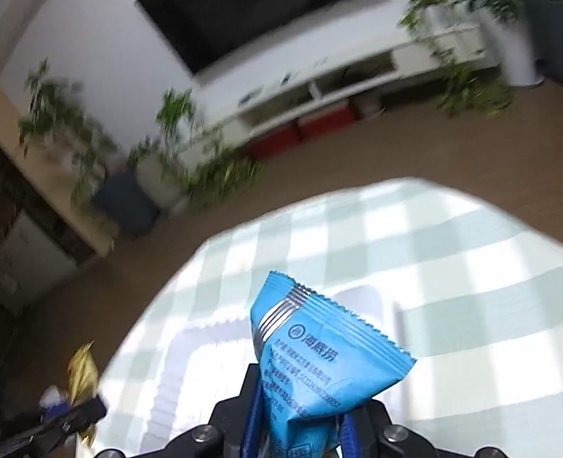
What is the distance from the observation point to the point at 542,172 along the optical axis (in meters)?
0.875

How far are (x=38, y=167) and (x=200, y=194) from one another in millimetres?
1531

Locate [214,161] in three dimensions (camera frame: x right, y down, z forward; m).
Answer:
(-0.420, -0.439, 1.996)

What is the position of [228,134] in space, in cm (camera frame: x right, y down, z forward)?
(-32.2, -58.1, 189.9)

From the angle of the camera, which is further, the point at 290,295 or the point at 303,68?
the point at 303,68

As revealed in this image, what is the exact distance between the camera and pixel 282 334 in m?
0.105

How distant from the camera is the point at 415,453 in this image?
0.059 metres

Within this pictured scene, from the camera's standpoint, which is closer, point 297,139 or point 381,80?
point 381,80

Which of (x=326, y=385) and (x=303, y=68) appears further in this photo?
(x=303, y=68)

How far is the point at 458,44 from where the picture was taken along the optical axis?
1.292m

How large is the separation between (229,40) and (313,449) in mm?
2098

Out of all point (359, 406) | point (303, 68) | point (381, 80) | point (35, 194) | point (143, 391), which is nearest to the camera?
point (359, 406)

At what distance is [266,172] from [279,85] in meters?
0.533

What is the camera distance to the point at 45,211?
2.364 m

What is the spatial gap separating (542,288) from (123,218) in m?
2.484

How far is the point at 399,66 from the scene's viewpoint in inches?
58.06

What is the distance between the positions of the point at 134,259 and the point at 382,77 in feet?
6.399

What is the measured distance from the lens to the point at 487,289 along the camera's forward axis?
0.762 feet

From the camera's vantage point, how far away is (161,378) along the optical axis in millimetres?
324

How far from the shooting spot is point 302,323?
0.346ft

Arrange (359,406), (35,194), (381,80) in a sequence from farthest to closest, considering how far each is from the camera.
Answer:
(35,194) → (381,80) → (359,406)

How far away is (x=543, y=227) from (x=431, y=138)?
732 millimetres

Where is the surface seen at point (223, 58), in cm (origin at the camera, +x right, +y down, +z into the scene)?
(-36.5, -108.4, 181.6)
